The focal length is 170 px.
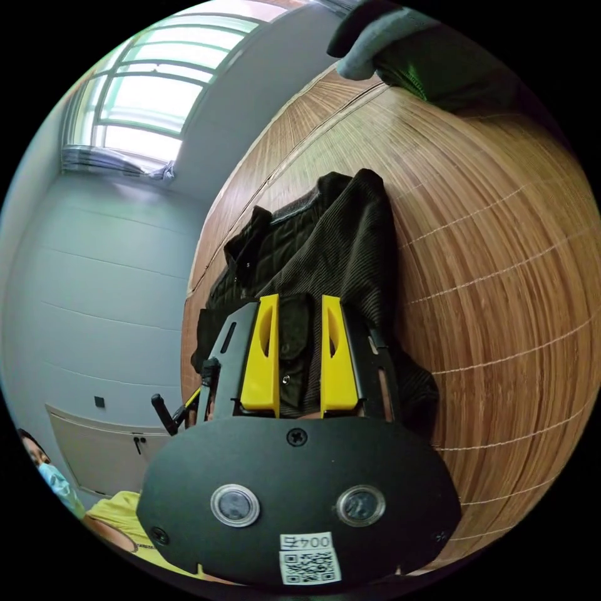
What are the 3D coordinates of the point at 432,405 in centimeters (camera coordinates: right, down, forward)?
(10.4, 8.0, 10.0)

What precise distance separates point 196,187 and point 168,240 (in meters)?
0.791

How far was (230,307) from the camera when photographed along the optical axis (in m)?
0.419

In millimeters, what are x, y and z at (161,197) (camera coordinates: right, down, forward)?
(-1772, -1363, 1547)

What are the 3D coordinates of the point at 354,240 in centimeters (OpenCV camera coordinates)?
(5.5, -6.6, 16.7)

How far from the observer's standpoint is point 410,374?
0.109 m

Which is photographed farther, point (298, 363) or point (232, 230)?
point (232, 230)

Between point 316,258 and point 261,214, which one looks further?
point 261,214

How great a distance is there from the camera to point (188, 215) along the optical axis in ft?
5.826

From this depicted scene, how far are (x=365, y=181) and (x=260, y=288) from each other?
25.3 cm

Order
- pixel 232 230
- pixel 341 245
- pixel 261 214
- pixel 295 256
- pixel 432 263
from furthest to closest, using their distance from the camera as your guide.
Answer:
pixel 232 230 → pixel 261 214 → pixel 295 256 → pixel 341 245 → pixel 432 263

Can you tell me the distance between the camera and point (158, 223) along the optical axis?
4.948 ft

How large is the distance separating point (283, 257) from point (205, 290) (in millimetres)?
643

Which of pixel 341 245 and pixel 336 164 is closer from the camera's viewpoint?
pixel 341 245

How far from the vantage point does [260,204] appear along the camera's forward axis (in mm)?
441

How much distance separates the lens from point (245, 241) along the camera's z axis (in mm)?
419

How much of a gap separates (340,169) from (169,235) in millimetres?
2172

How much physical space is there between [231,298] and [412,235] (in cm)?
42.5

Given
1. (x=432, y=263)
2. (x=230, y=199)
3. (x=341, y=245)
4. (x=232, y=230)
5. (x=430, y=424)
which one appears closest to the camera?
(x=430, y=424)

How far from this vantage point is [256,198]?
477 mm

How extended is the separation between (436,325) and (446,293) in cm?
2.9

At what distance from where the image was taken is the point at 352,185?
0.526 ft

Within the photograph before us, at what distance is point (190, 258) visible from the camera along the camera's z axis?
172.5 cm
